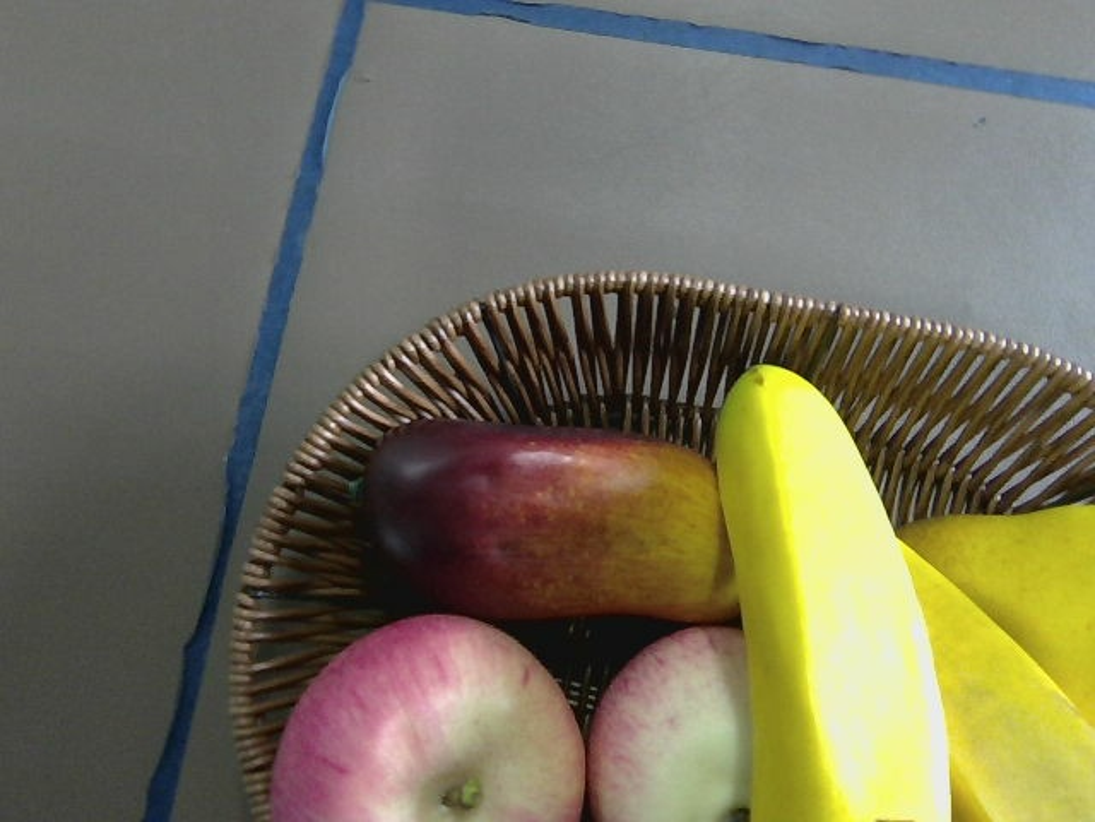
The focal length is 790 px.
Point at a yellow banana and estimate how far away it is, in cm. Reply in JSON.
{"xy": [849, 735], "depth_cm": 16.6}
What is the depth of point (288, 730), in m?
0.205
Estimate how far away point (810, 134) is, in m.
0.293
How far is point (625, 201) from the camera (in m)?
0.294
